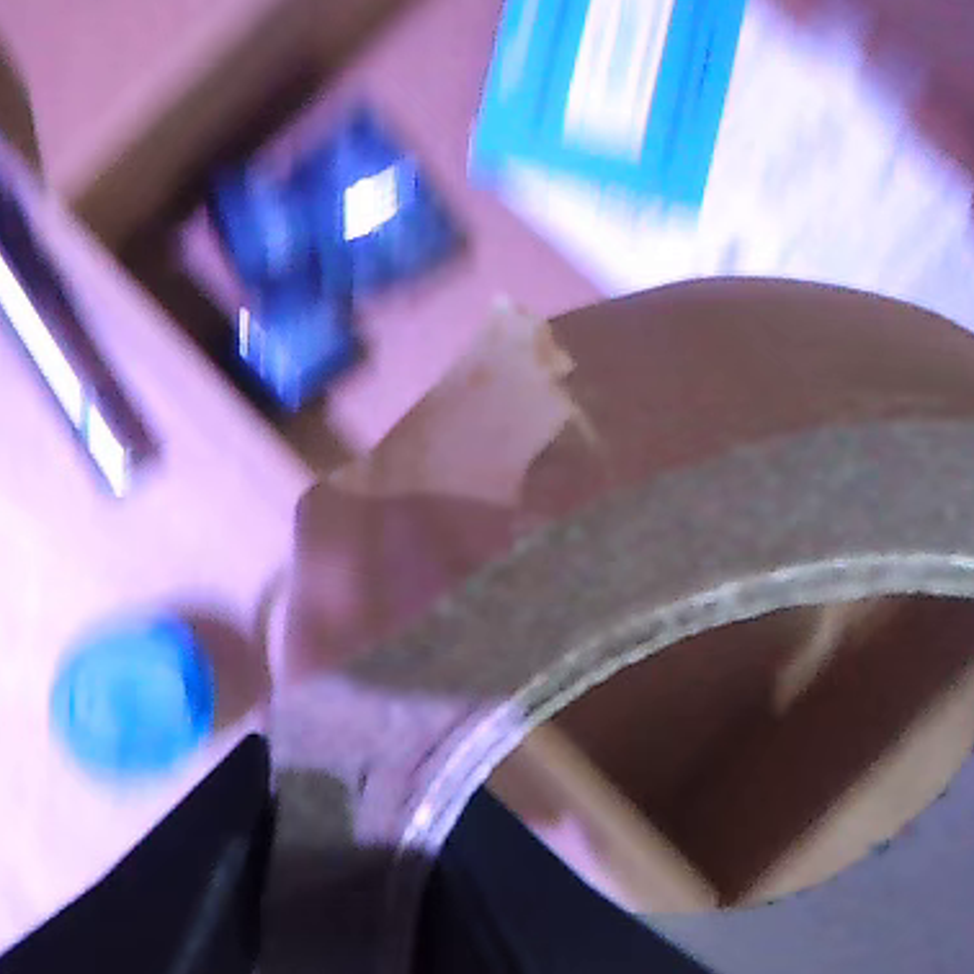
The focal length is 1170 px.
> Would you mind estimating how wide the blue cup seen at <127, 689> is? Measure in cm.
about 3.6 centimetres
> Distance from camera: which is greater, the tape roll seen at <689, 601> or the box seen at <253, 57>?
the box
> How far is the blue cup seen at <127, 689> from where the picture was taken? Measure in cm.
about 26.3 centimetres
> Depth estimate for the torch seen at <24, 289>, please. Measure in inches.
about 11.7 inches
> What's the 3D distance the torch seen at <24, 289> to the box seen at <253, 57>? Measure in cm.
about 8.2 centimetres
